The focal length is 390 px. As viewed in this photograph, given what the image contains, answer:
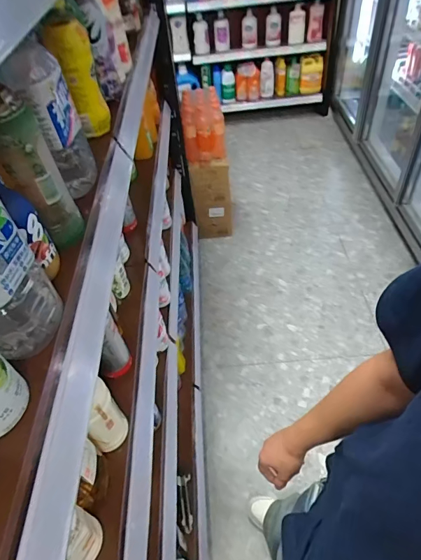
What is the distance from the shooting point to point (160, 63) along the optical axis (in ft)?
4.761

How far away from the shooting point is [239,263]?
7.106 ft

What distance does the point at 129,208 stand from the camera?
0.973 meters

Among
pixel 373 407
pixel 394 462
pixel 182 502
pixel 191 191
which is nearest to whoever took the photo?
pixel 394 462

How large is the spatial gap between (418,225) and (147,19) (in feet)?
5.703

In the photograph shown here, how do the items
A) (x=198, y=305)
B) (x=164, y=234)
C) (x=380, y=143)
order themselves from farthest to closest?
(x=380, y=143)
(x=198, y=305)
(x=164, y=234)

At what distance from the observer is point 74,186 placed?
1.889 feet

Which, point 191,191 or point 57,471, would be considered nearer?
point 57,471

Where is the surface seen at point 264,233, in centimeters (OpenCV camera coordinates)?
(32.7, -28.1, 234.8)

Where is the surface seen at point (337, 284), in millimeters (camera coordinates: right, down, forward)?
(659, 24, 2019)

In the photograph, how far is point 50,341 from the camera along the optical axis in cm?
40.0

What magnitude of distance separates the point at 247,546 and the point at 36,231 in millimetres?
1258

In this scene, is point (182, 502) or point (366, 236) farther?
point (366, 236)

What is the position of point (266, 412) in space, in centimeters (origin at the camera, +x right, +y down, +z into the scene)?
(22.3, 52.6, 154.4)

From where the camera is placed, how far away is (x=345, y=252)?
7.282ft

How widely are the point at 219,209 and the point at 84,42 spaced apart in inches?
61.89

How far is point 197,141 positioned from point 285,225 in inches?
33.32

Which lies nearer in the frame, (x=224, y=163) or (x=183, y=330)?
(x=183, y=330)

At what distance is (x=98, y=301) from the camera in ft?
1.559

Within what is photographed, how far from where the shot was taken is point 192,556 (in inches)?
41.62

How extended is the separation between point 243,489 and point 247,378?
43.8cm

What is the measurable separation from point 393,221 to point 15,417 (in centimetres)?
236.4

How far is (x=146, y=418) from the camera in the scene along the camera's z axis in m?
0.922
